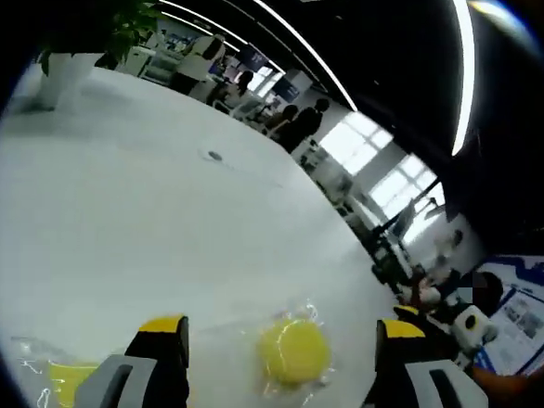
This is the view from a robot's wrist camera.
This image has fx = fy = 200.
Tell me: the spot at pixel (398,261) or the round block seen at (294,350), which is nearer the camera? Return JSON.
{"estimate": "round block seen at (294,350)"}
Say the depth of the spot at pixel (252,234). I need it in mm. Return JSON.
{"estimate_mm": 337}
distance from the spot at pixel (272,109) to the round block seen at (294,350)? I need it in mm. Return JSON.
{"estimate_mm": 3877}
